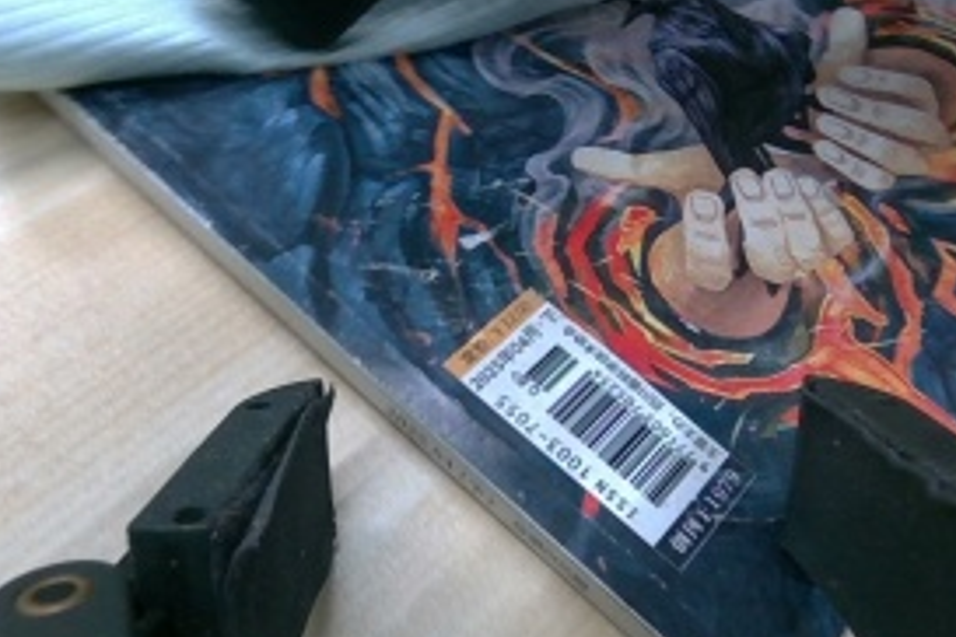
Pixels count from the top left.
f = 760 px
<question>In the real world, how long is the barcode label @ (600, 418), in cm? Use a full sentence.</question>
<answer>The overall length of the barcode label @ (600, 418) works out to 4.1 centimeters.</answer>
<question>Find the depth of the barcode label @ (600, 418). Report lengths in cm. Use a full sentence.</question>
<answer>In camera coordinates, the barcode label @ (600, 418) has a depth of 11.6 centimeters.</answer>
